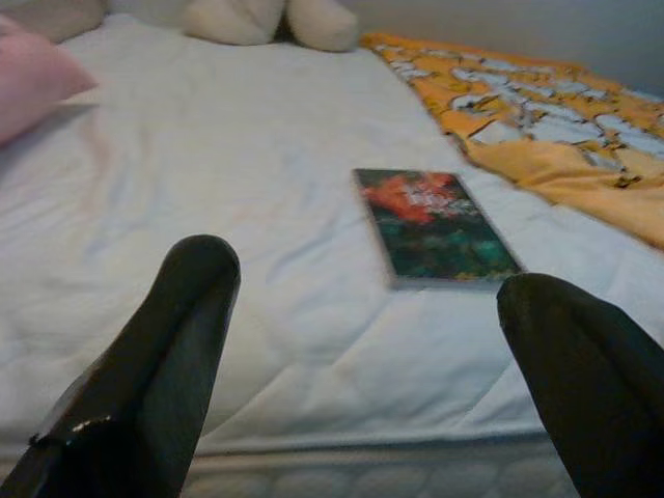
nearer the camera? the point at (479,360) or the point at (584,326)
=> The point at (584,326).
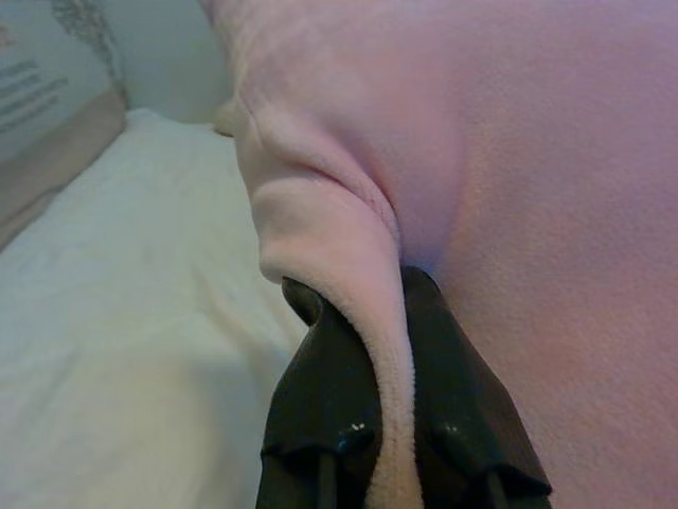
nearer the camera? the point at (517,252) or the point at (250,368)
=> The point at (517,252).
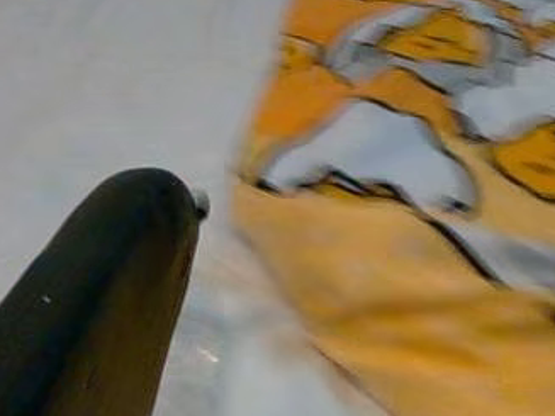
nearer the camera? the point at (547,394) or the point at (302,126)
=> The point at (547,394).
